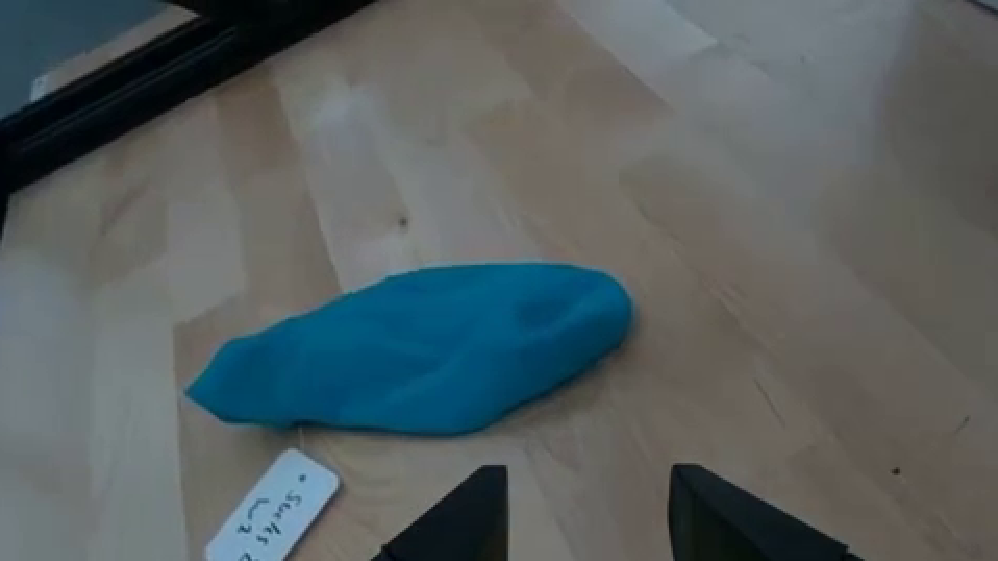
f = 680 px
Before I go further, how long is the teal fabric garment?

165 mm.

